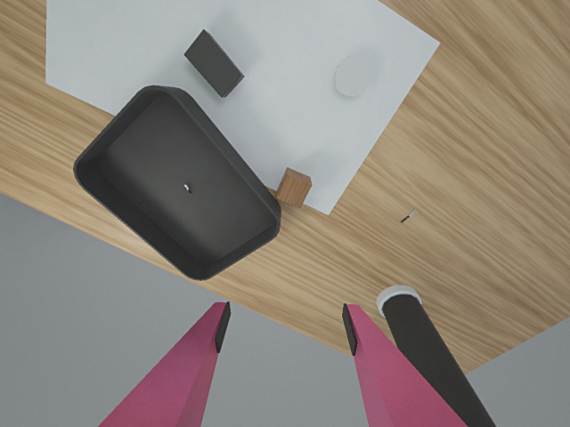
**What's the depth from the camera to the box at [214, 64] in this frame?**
It's roughly 30.8 centimetres from the lens.

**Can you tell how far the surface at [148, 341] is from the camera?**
Estimated at 166.8 centimetres.

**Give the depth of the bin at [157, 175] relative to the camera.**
About 40.5 centimetres from the camera.

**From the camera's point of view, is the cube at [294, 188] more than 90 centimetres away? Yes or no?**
No.

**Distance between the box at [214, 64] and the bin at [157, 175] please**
The distance is about 20.9 centimetres.

